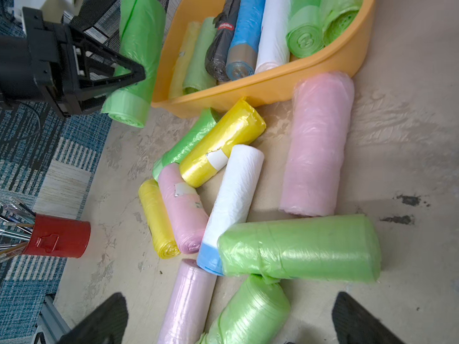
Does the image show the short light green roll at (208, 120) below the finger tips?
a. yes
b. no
b.

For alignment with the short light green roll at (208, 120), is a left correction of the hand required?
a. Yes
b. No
a.

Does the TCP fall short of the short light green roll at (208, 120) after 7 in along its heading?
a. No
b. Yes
b.

